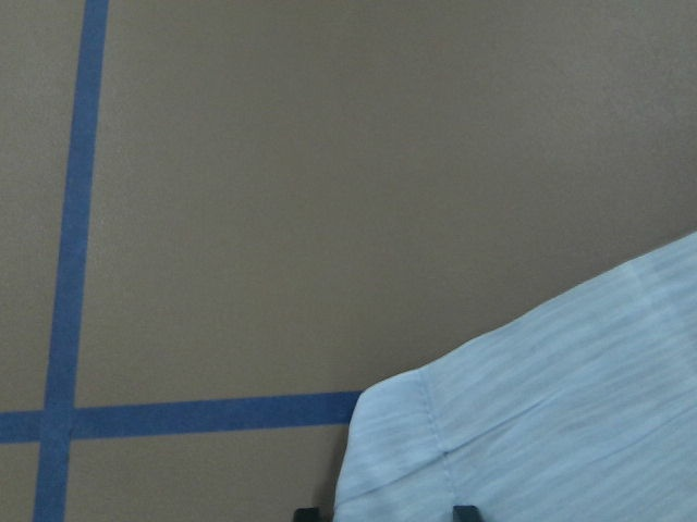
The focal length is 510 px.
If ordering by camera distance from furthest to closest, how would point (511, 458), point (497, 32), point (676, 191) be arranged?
point (497, 32) > point (676, 191) > point (511, 458)

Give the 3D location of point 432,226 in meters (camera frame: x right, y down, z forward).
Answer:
(0.030, -0.013, 0.179)

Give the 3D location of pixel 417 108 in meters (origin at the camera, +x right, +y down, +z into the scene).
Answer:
(0.026, -0.059, 0.193)

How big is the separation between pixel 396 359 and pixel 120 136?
5.26 inches

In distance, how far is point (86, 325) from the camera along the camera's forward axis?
17.4 cm

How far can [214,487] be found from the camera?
0.158 m

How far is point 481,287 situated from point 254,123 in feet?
0.342

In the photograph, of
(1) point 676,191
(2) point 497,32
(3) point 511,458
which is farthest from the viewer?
(2) point 497,32

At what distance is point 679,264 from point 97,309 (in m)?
0.199

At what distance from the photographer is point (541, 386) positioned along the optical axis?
161 millimetres

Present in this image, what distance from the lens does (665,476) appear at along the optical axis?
0.152m

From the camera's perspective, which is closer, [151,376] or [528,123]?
[151,376]

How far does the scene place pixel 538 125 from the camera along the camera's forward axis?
0.620 feet

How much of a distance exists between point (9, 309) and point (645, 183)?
0.229m

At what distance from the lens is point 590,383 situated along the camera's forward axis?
0.160m

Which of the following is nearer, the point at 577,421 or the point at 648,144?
the point at 577,421

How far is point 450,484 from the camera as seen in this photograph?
152mm

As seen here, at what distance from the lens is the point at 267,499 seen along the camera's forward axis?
15.6 centimetres

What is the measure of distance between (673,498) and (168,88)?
0.223 metres

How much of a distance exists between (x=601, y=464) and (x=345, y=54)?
17.0 centimetres

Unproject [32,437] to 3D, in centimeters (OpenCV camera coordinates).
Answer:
(-10.3, 5.7, 16.4)

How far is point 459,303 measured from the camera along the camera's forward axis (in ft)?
0.562

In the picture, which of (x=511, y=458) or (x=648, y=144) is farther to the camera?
(x=648, y=144)
